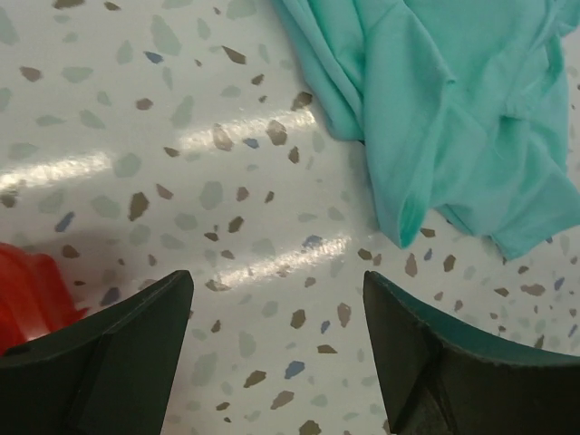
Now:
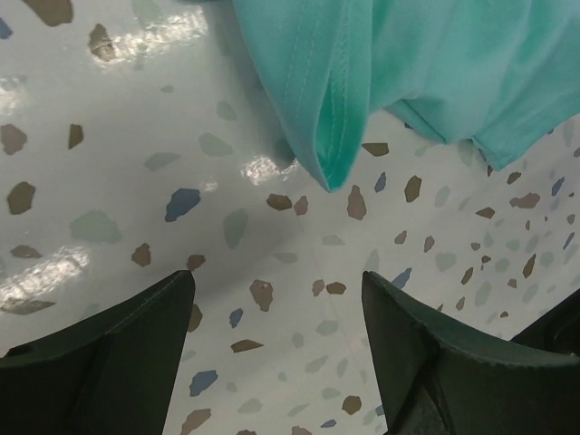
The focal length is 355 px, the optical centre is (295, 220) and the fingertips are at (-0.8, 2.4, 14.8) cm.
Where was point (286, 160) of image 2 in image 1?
[372, 229]
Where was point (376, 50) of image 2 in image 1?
[434, 176]
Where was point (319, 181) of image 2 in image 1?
[395, 242]
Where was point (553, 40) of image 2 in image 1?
[540, 184]
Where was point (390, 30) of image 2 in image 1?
[443, 167]
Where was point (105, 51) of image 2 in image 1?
[294, 158]
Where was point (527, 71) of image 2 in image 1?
[526, 199]
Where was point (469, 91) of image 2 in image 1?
[488, 205]
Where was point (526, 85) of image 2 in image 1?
[526, 207]
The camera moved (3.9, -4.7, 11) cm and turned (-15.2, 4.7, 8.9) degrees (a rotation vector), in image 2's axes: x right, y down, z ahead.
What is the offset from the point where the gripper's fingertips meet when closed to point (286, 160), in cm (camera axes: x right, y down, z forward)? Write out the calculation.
Same point in image 1: (372, 229)
Lens distortion: small
With the camera's turn undone = (372, 229) rotated by (15.2, -4.7, -8.9) degrees = (337, 124)
Shift in x = 337 − 286 = 51 px
Pixels from centre = 337 − 295 = 42 px
Depth = (focal length × move right − pixels from centre × move ahead) / shift = (355 × 3.9 − 42 × 11) / 51 = (1384.5 − 462) / 51 = 922.5 / 51 = 18.1 cm
Right of the camera = (x − centre x) × depth / focal length = (286 − 295) × 18.1 / 355 = -0.5 cm
Down from the camera = (y − centre y) × depth / focal length = (160 − 220) × 18.1 / 355 = -3.1 cm
Offset = (right, down, depth) − fingertips = (-0.5, -3.1, 18.1) − (-0.8, 2.4, 14.8) = (0.3, -5.5, 3.3) cm
Would closing now pinch that exact spot? no
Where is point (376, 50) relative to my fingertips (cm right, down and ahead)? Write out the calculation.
Same point in image 1: (434, 176)
Lens distortion: small, but there's too little parallax to triangulate reliably
Estimated depth ≈ 14.6 cm
Right of the camera = (x − centre x) × depth / focal length = (376 − 295) × 14.6 / 355 = 3.3 cm
Down from the camera = (y − centre y) × depth / focal length = (50 − 220) × 14.6 / 355 = -7.0 cm
Offset = (right, down, depth) − fingertips = (3.3, -7.0, 14.6) − (-0.8, 2.4, 14.8) = (4.1, -9.4, -0.2) cm
Would closing now pinch that exact spot? no
